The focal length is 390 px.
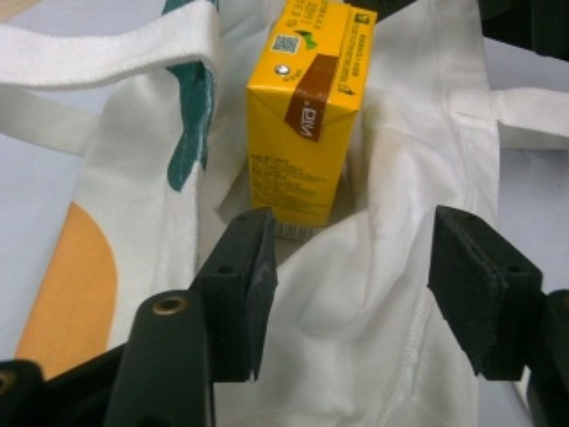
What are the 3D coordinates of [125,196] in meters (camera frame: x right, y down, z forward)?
(-0.065, -0.007, 0.163)

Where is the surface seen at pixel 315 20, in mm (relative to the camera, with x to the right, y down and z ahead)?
(13, -78, 154)

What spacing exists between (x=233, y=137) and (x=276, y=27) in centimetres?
6.5

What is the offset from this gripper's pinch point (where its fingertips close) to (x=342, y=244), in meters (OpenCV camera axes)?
(0.004, 0.006, 0.043)

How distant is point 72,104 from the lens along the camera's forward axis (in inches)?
11.13

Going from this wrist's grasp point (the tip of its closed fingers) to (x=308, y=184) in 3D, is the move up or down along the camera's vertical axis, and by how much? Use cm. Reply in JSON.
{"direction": "up", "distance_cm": 1.9}

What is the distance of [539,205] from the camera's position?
24.0 centimetres

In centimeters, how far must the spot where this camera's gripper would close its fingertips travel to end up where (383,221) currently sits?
4.8

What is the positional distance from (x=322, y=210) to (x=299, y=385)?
7.9 centimetres

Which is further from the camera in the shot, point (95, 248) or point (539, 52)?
point (539, 52)

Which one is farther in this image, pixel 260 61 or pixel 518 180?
pixel 518 180

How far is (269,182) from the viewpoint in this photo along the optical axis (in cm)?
17.7

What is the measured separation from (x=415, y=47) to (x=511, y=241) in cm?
13.4

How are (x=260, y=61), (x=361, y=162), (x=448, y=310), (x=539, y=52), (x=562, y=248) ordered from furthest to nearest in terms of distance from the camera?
(x=539, y=52) → (x=562, y=248) → (x=361, y=162) → (x=260, y=61) → (x=448, y=310)

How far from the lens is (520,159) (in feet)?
0.857

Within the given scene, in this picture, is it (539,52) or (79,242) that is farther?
(539,52)

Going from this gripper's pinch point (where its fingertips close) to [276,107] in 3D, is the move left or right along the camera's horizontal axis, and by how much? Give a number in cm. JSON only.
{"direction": "left", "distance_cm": 2.2}

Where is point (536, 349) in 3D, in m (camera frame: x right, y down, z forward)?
(0.047, 0.025, 0.067)

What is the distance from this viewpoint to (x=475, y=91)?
0.719 feet

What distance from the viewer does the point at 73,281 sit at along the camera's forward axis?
145 millimetres

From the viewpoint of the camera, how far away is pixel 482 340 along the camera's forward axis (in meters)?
0.073

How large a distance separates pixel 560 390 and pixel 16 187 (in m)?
0.278

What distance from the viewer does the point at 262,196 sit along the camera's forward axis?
0.618 feet

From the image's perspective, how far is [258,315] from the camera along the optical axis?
8.3 centimetres

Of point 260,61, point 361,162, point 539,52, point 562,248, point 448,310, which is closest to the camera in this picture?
point 448,310

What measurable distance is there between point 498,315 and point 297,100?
9.5 centimetres

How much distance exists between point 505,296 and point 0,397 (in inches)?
3.10
